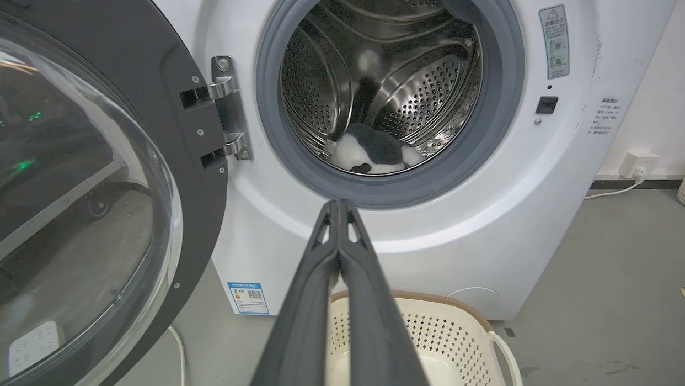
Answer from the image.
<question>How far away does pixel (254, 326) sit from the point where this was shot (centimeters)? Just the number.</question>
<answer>61.0</answer>
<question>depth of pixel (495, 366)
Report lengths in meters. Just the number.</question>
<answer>0.409</answer>
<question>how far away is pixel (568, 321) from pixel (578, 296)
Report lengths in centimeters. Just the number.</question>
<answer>9.3</answer>
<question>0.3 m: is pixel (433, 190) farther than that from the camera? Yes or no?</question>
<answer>yes</answer>
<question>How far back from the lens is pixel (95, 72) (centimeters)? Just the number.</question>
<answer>21.1</answer>
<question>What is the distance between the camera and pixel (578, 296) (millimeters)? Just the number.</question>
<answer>651</answer>
